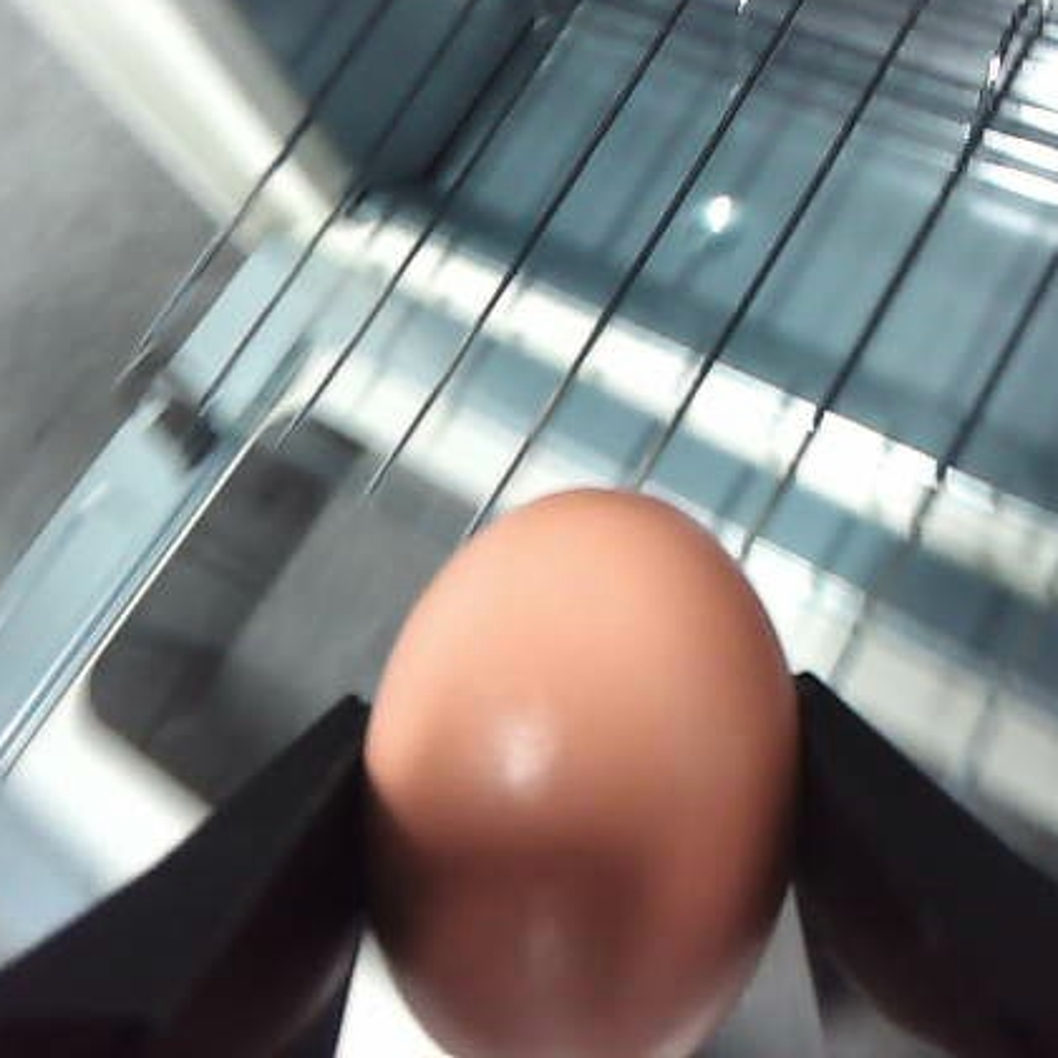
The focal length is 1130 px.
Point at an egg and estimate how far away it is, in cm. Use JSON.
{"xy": [585, 719], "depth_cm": 9.8}
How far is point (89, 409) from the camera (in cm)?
34.6
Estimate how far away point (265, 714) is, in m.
0.293
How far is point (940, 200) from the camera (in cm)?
28.6
